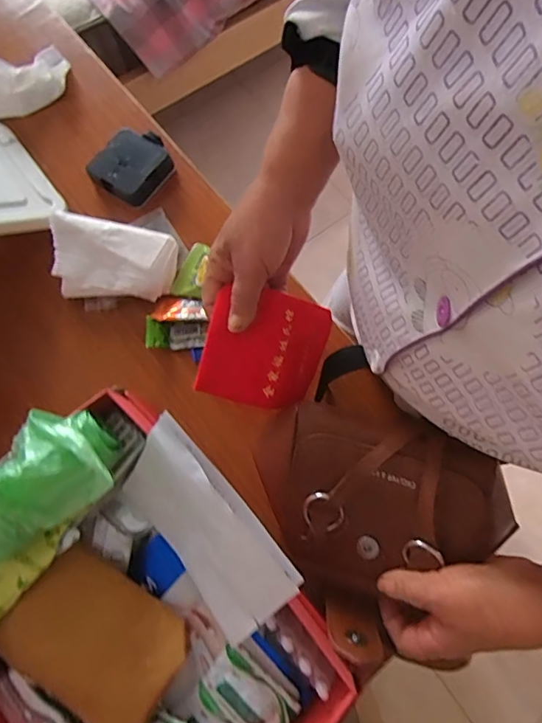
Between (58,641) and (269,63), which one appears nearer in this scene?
(58,641)

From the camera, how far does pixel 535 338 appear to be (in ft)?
0.667

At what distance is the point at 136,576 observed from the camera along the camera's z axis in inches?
16.84

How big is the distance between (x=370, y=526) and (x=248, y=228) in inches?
9.95

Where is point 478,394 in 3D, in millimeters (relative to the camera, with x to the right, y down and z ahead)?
(116, 17, 271)

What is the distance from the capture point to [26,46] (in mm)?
660

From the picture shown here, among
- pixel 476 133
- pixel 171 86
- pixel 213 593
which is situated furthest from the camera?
pixel 171 86

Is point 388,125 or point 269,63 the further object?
point 269,63

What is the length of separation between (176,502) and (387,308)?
8.07 inches

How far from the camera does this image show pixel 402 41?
20.4 centimetres

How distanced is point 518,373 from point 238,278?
227 millimetres

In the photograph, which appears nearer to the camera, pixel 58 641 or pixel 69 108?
pixel 58 641

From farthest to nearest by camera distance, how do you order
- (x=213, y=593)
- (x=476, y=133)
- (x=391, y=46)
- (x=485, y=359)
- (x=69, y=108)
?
1. (x=69, y=108)
2. (x=213, y=593)
3. (x=485, y=359)
4. (x=391, y=46)
5. (x=476, y=133)

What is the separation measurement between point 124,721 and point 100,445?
0.607 ft

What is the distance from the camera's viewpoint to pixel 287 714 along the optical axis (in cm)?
38.2

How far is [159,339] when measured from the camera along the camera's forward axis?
50.9cm

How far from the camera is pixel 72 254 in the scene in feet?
1.694

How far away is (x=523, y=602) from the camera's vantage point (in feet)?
1.075

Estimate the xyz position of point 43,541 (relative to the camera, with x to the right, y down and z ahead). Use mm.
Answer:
(-168, 131, 396)

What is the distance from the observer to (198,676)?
0.399 m

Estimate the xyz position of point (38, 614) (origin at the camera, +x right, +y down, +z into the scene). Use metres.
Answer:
(-0.164, 0.178, 0.385)

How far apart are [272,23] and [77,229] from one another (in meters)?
1.088

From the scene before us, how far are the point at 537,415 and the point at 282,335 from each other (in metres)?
0.235
